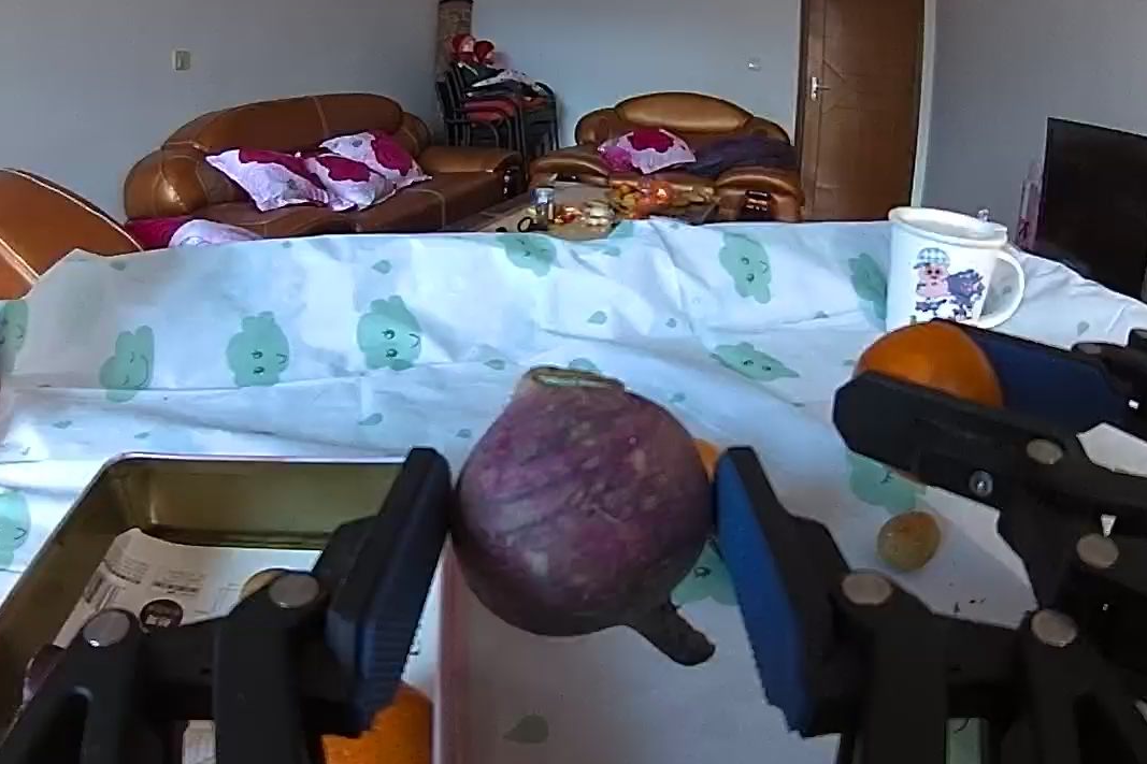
If the gripper were lined up over the purple fruit at 584,494 but meant to reach the white cartoon mug at 948,257, which way should it shift in the image, left or right? right
If the lens is focused on the purple fruit at 584,494, should I tell the photographer to turn the focus nearer or farther to sharpen the white cartoon mug at 948,257? farther
With only the camera's flash as light, would the white cartoon mug at 948,257 receive more flash light than the purple fruit at 584,494? no
If the robot pushed the white cartoon mug at 948,257 sideways toward the purple fruit at 584,494, would it push to the left or right, as seen by the camera? left
